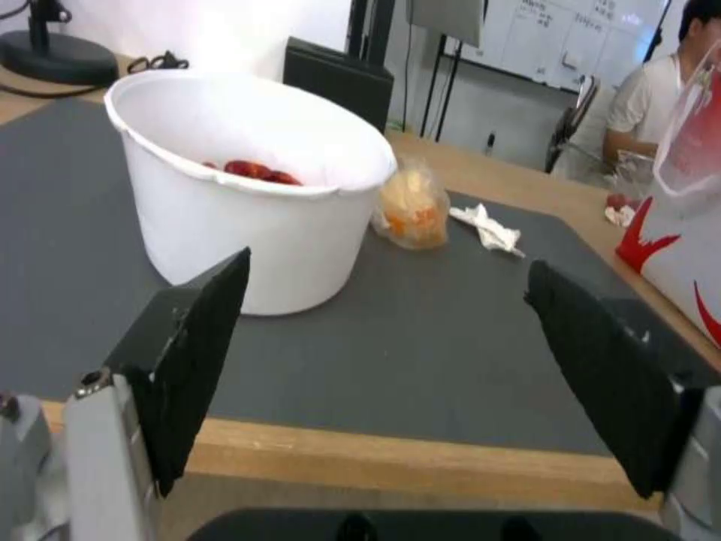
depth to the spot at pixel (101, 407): 7.0 cm.
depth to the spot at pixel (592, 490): 25.9 cm.
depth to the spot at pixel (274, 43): 72.6 cm.
